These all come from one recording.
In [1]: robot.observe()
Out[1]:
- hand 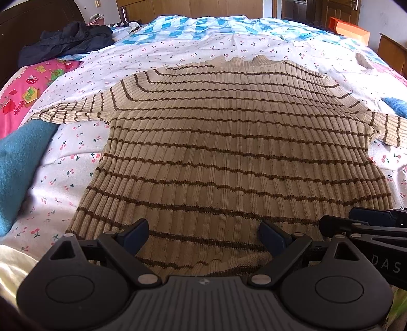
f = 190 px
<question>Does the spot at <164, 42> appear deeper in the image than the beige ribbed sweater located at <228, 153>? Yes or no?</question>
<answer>Yes</answer>
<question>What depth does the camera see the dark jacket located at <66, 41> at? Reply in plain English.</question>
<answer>Maybe 51.6 cm.</answer>
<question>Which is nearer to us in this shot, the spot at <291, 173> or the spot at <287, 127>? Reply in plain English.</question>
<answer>The spot at <291, 173> is nearer.</answer>
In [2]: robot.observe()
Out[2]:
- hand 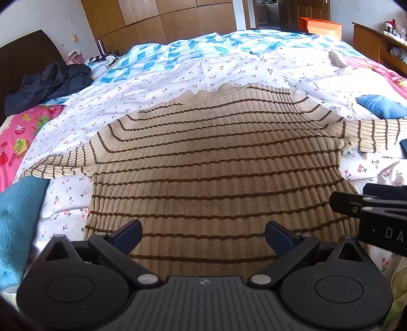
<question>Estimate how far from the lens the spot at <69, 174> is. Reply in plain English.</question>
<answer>30.7 cm from the camera.</answer>
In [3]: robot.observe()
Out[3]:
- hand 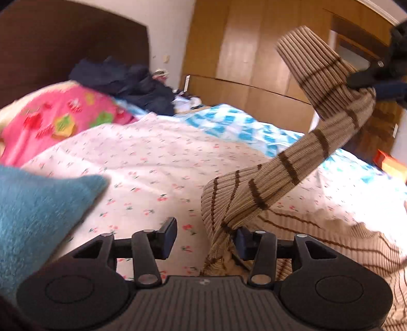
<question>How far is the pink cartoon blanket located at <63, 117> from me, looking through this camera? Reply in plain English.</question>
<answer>The depth is 37.1 cm.</answer>
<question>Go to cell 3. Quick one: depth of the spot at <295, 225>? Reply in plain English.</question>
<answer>I'd say 25.3 cm.</answer>
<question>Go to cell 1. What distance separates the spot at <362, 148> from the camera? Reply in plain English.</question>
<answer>The depth is 20.0 cm.</answer>
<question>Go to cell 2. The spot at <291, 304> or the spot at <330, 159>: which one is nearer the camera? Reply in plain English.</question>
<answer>Looks like the spot at <291, 304>.</answer>
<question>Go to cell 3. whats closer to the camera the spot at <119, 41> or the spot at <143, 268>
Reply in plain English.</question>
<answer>Pretty sure it's the spot at <143, 268>.</answer>
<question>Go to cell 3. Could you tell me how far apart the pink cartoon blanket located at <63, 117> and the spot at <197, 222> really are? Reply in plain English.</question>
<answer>Roughly 41.2 cm in a straight line.</answer>
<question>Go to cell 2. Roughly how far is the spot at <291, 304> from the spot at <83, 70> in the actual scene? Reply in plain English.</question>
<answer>Close to 116.0 cm.</answer>
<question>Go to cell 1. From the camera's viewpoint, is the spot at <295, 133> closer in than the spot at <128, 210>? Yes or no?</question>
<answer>No</answer>
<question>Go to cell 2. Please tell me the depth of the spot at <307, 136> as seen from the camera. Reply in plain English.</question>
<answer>About 25.3 cm.</answer>
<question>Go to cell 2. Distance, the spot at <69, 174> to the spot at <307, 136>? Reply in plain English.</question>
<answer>About 41.9 cm.</answer>
